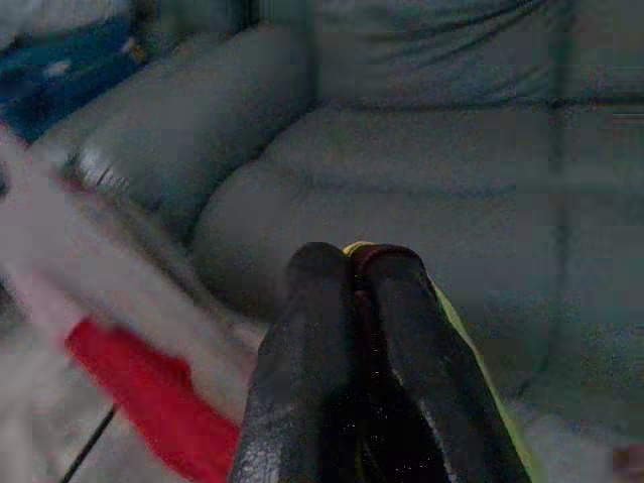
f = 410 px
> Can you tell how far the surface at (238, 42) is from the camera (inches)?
33.7in.
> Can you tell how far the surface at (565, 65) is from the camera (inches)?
29.7in.
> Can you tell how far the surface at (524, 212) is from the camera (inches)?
21.3in.
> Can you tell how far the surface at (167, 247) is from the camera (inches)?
26.8in.
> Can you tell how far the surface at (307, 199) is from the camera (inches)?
25.4in.
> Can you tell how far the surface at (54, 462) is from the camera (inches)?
35.5in.
